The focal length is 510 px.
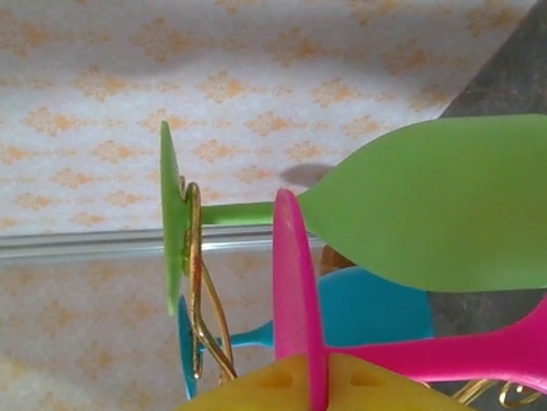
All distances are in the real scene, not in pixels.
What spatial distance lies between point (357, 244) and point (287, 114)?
429 millimetres

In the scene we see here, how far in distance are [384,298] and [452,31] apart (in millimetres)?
298

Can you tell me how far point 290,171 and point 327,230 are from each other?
55.7 cm

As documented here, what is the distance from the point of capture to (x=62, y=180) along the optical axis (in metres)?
0.718

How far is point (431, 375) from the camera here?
0.107 m

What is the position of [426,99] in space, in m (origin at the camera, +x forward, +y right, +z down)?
(0.609, 0.188, -0.130)

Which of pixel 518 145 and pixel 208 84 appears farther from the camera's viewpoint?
pixel 208 84

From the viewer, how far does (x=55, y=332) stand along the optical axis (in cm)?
85.9

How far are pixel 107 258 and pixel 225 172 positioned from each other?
0.308 m

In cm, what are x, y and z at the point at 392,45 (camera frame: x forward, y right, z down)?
(50.9, 12.2, -16.5)

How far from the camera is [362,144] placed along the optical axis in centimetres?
70.2

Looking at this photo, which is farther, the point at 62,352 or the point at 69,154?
the point at 62,352

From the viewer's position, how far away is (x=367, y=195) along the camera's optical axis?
20.5 centimetres

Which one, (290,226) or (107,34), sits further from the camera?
(107,34)

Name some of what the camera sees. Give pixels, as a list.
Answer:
- wine glass rack (206, 312)
- green glass (452, 219)

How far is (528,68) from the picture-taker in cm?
47.6

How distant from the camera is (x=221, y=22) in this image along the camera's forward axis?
46.4 cm

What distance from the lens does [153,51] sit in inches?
19.43
